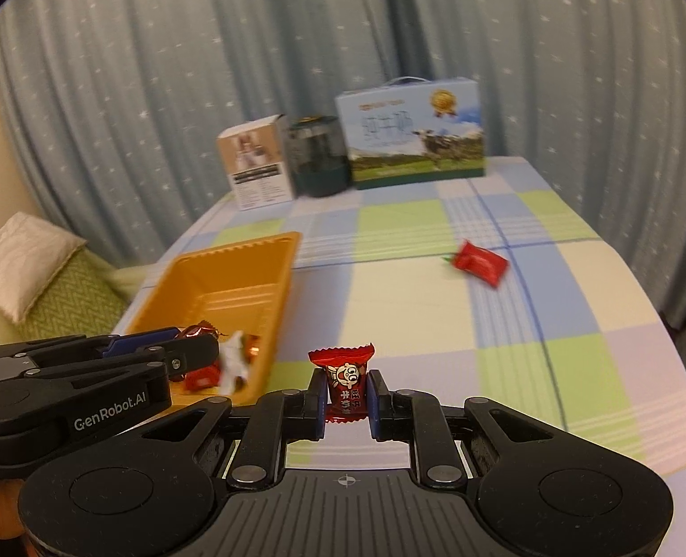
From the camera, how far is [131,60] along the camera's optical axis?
0.708 meters

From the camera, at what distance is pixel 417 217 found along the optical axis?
0.544 m

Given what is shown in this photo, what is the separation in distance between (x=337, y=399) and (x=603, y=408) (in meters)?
0.261

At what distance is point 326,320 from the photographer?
39.7cm

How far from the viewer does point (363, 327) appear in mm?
374

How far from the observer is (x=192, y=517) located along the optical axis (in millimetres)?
40

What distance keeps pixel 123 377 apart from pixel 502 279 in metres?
0.400

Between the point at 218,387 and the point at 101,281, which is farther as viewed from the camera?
the point at 101,281

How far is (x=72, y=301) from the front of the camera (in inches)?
34.81

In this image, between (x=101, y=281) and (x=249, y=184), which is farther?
(x=101, y=281)

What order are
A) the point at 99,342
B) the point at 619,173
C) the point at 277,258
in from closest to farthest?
the point at 99,342
the point at 277,258
the point at 619,173

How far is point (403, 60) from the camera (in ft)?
2.302

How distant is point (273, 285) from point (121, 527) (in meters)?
0.449

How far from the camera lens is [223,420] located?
80 mm

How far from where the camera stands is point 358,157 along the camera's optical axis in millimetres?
650

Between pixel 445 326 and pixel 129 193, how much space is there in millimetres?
1208

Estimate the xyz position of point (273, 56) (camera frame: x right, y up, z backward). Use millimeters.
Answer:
(-181, 583, -720)

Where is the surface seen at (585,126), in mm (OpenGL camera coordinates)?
(649, 423, -655)

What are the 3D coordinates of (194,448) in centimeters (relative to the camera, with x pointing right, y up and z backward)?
(-3.3, -3.7, -6.1)

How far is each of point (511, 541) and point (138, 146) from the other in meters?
1.213

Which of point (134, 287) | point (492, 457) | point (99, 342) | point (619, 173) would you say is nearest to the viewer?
point (492, 457)

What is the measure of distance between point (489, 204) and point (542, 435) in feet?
1.768
